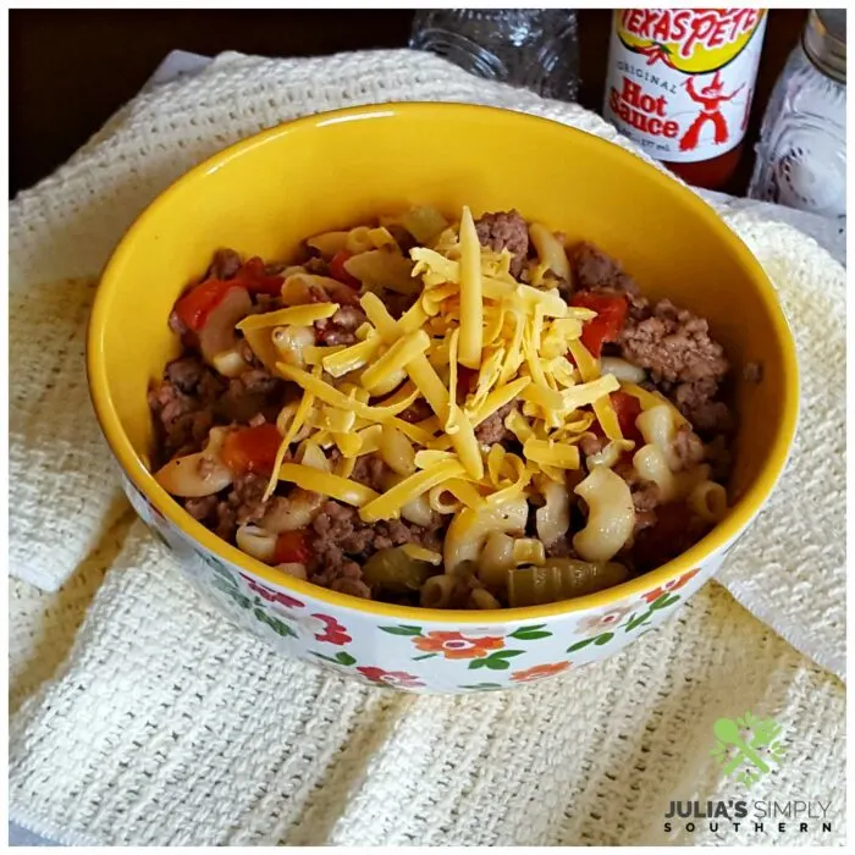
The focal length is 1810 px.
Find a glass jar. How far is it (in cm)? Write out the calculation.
Location: (807, 123)
Endpoints: (795, 207), (825, 9)
Apparent size = sqrt((825 - 795)^2 + (207 - 9)^2) = 200 px
Actual size ≈ 5.8 cm
Distance from the camera = focal length * actual size / apparent size = 1810 * 5.8 / 200 = 52.5 cm
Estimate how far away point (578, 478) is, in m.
0.433
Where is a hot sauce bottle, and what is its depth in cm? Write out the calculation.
Location: (685, 86)
Endpoints: (676, 9), (698, 186)
Apparent size = sqrt((698 - 676)^2 + (186 - 9)^2) = 178 px
Actual size ≈ 5.1 cm
Distance from the camera = focal length * actual size / apparent size = 1810 * 5.1 / 178 = 51.9 cm
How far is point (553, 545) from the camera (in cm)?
43.0
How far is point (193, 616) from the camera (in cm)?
45.9
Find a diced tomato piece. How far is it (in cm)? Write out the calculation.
Location: (202, 302)
Endpoints: (181, 320), (233, 281)
Apparent size = sqrt((233 - 181)^2 + (320 - 281)^2) = 65 px
Actual size ≈ 1.7 cm
Distance from the camera = focal length * actual size / apparent size = 1810 * 1.7 / 65 = 47.3 cm
